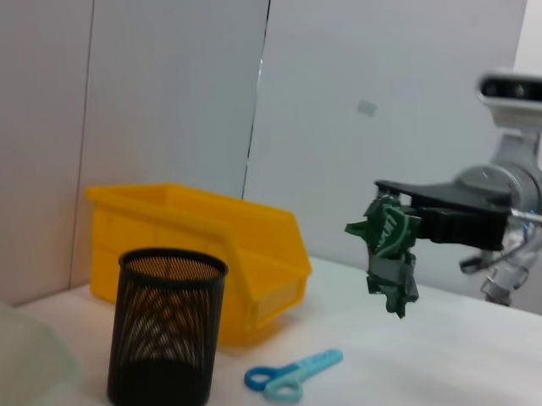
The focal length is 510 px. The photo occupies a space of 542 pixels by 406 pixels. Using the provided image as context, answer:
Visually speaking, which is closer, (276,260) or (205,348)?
(205,348)

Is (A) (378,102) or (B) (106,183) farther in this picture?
(A) (378,102)

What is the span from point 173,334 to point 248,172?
0.60 meters

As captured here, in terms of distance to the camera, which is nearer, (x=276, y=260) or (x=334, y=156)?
(x=276, y=260)

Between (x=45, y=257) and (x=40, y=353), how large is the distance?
0.737 feet

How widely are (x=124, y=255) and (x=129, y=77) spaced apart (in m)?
0.30

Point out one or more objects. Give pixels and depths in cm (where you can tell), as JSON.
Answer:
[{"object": "yellow bin", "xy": [204, 245]}, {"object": "pen holder", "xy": [167, 326], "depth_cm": 36.5}]

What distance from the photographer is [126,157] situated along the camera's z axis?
0.64 m

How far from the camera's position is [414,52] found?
0.82 m

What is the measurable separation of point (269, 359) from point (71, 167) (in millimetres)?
293

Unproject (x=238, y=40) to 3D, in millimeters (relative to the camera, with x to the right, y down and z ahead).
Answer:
(-43, -265, 830)

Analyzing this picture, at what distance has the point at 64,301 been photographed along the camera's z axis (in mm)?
558

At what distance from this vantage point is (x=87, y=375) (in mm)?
419

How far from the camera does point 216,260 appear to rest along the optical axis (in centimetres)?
42.3

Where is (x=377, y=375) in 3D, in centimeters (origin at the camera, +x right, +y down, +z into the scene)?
(10.7, 16.2, 49.5)

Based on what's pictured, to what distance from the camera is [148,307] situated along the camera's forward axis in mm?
363

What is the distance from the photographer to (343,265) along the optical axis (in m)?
0.89

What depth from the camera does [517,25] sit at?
2.514 feet
